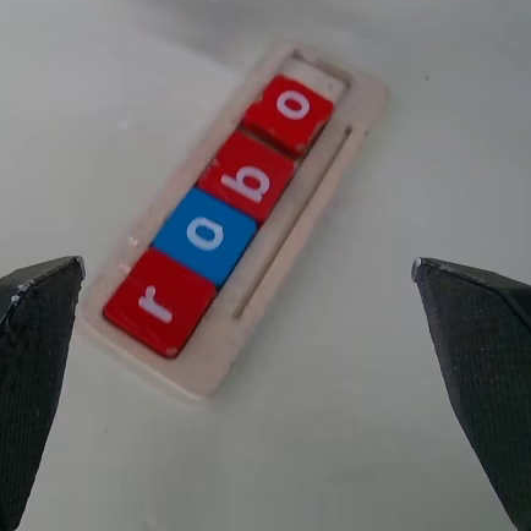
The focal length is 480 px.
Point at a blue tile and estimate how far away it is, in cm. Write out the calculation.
Pixel: (207, 236)
Endpoints: (173, 214), (240, 256)
Span in pixels = √((240 - 173)² + (256 - 214)²) = 79 px
Real span ≈ 3.1 cm
Depth = focal length × real span / span in pixels = 480 × 3.1 / 79 = 18.8 cm
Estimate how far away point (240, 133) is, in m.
0.209
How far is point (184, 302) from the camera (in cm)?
17.9
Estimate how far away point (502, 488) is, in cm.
7.3
